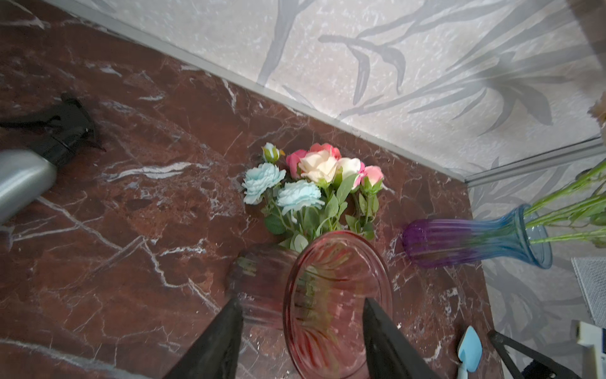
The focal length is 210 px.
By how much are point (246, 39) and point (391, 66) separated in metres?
0.272

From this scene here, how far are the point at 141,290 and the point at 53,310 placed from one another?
7.6 centimetres

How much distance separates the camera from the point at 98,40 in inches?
12.29

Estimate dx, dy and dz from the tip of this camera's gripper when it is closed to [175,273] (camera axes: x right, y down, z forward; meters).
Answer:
(-0.170, 0.055, 0.192)

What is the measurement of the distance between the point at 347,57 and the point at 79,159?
0.432 meters

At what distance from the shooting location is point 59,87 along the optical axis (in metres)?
0.277

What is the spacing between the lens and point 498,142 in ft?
1.981

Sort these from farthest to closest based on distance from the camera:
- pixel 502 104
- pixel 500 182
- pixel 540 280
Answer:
pixel 500 182, pixel 540 280, pixel 502 104

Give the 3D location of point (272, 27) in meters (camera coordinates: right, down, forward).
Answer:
(-0.049, -0.248, 0.349)

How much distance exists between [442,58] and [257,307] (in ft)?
1.669

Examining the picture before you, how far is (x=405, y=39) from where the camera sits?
35.7 cm

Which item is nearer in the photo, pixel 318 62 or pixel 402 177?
pixel 318 62

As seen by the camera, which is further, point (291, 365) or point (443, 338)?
point (443, 338)

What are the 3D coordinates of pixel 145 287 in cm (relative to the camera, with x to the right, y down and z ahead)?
(-19.8, 11.7, 26.8)

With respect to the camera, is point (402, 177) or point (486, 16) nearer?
point (486, 16)

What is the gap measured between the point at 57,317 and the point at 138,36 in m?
0.379

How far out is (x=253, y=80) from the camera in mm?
444

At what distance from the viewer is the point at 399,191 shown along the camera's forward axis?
56.1cm

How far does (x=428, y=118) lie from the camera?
529 mm

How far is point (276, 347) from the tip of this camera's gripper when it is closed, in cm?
28.9

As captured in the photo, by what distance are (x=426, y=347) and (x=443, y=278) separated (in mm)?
172

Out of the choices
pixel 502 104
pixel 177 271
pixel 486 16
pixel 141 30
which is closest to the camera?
pixel 177 271

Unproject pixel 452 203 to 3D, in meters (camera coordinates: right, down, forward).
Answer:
(0.478, 0.044, 0.675)

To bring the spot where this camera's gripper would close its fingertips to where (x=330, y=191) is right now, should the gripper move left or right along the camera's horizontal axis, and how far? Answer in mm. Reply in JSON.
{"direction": "right", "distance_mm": 51}

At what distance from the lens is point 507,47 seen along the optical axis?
14.19 inches

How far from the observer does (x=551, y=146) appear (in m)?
0.602

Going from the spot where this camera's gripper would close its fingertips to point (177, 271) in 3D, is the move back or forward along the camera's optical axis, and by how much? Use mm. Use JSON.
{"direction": "forward", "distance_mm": 194}
